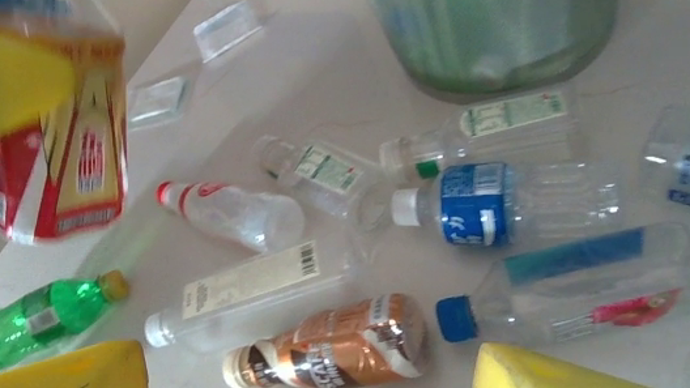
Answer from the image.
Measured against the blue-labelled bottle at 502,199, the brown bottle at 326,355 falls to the left in the image.
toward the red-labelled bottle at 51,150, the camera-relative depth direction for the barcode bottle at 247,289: closer
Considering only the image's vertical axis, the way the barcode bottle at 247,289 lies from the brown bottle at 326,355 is up.
